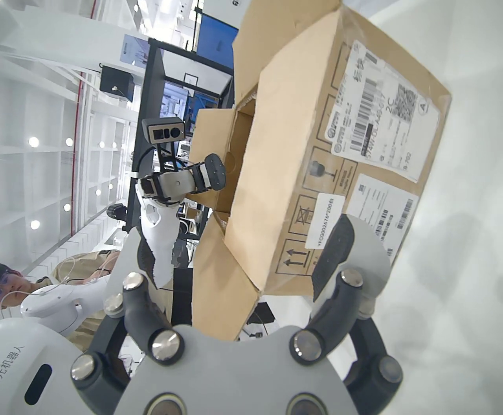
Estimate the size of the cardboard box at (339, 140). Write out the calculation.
Actual size ≈ 22.4 cm
Edges: (302, 277), (372, 25)
Size in pixels = √((372 − 302)² + (277 − 25)²) = 262 px
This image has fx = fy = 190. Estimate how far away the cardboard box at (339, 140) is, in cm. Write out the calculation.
Depth = focal length × actual size / size in pixels = 190 × 22.4 / 262 = 16.2 cm
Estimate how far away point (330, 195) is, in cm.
16.7
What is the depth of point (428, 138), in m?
0.178
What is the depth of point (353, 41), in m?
0.131
